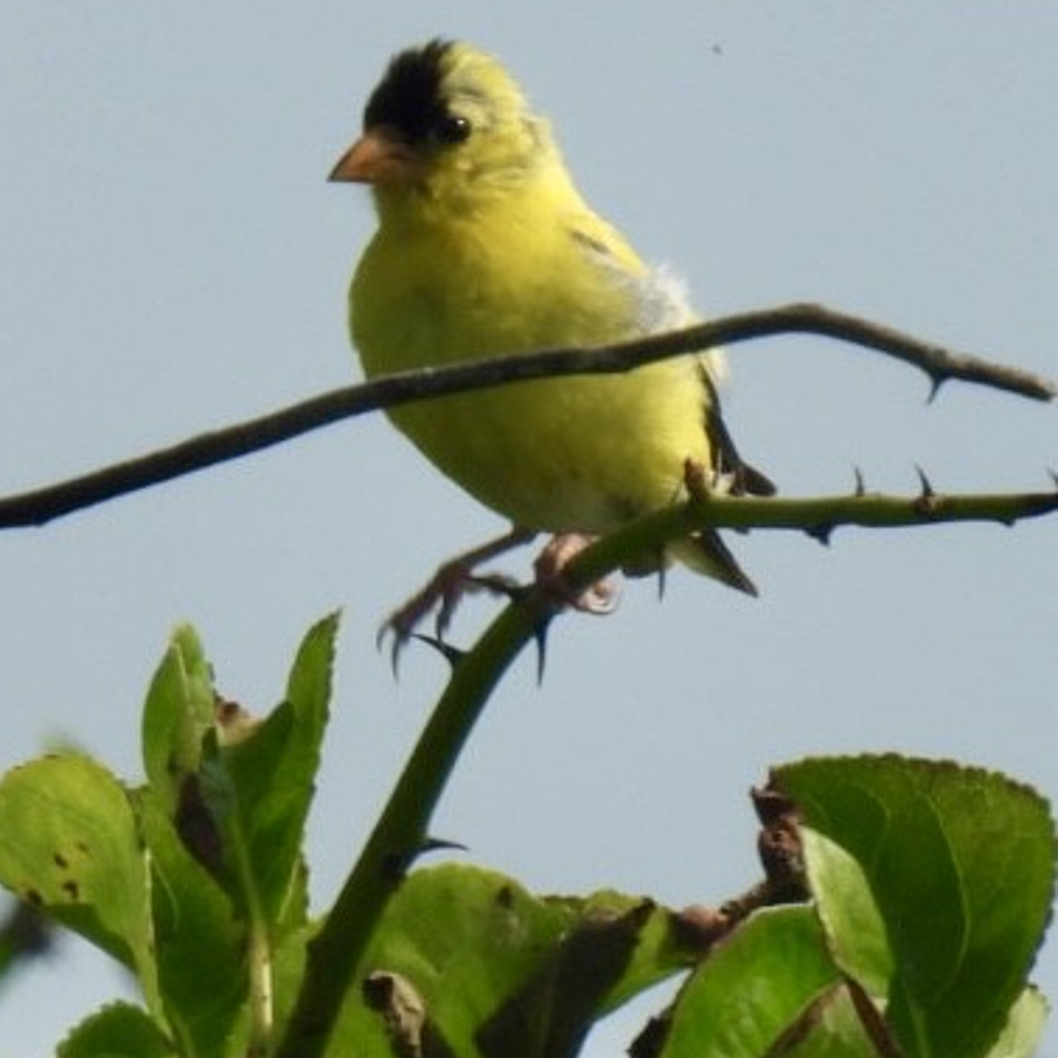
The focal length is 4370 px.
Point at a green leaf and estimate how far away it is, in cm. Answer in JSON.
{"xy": [273, 789], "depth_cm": 58.5}
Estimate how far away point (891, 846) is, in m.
0.558
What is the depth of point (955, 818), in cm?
55.7
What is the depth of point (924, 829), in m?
0.558
